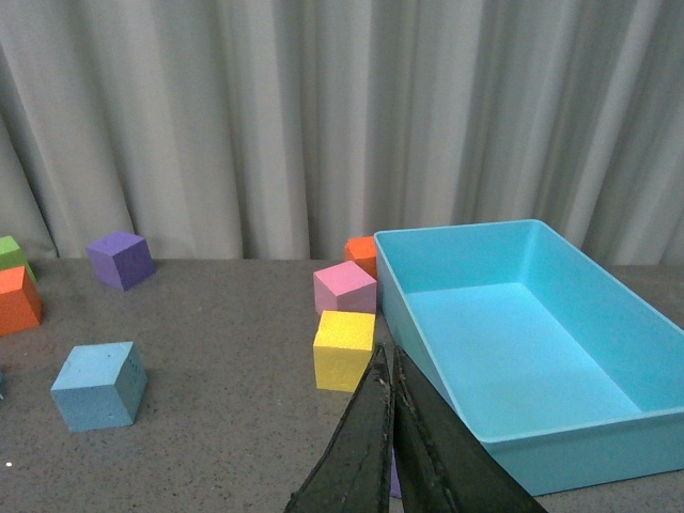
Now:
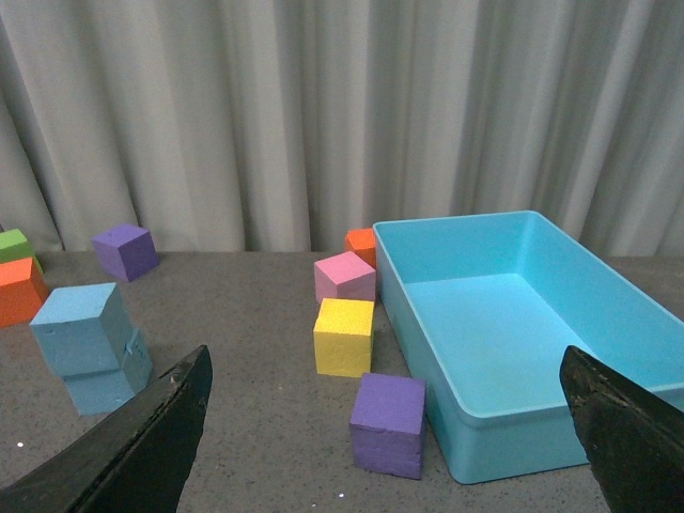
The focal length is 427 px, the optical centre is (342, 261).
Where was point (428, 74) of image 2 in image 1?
[429, 80]
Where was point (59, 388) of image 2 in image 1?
[50, 403]
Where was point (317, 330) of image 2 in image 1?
[317, 345]
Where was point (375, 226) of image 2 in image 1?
[376, 235]
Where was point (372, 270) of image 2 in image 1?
[373, 281]
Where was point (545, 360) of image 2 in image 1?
[550, 374]
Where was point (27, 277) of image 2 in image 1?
[19, 287]
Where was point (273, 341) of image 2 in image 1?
[271, 353]
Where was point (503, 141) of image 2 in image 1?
[506, 148]
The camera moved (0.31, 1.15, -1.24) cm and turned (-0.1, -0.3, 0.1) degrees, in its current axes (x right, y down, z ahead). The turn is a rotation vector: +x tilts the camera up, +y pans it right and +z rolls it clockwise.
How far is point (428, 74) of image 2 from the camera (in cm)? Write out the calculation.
Match in image 1: (429, 80)
Lens distortion: small
Without the rotation = (429, 80) rotated by (0.1, 0.3, -0.1) degrees = (431, 79)
Disparity in y = 79 - 74 = 5 px, too small to triangulate
Depth by eye ≈ 62.0 cm
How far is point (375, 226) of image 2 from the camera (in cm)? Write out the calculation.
Match in image 1: (376, 235)
Lens distortion: small
Without the rotation = (376, 235) rotated by (0.1, 0.3, -0.1) degrees = (378, 234)
Disparity in y = 234 - 226 = 8 px, too small to triangulate
Depth by eye ≈ 57.4 cm
